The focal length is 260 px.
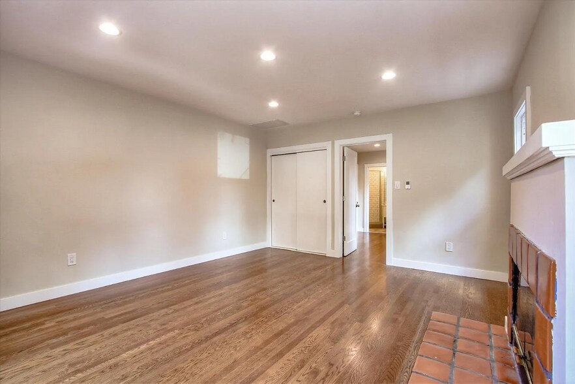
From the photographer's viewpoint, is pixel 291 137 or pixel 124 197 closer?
pixel 124 197

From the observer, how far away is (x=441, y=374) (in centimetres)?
126

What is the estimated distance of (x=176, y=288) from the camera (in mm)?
3006

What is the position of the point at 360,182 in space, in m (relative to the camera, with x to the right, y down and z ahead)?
(2.13, -0.28, 7.72)

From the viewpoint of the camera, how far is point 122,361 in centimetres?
169

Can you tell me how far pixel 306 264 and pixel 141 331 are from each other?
248cm

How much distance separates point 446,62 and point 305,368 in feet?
9.47

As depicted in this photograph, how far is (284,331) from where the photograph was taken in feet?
6.76

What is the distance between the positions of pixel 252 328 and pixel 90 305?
1676 millimetres

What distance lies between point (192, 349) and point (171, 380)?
0.31 m

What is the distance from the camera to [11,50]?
2.40 meters

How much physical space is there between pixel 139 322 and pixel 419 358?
2.12 m

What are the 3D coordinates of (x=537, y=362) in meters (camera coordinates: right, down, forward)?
(0.91, 0.62, 0.96)

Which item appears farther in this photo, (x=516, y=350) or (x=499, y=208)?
(x=499, y=208)

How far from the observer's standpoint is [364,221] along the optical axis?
757cm

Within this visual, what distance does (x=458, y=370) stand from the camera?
1274 millimetres

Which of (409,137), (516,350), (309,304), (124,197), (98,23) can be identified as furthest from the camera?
(409,137)

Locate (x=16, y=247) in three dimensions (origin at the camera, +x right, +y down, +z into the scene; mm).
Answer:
(-2558, 520, 2490)

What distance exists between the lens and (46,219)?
8.75ft

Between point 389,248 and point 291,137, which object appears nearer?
point 389,248

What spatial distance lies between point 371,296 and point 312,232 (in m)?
2.20

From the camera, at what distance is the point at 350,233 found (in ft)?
16.1

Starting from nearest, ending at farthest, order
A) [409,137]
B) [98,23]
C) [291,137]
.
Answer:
[98,23]
[409,137]
[291,137]
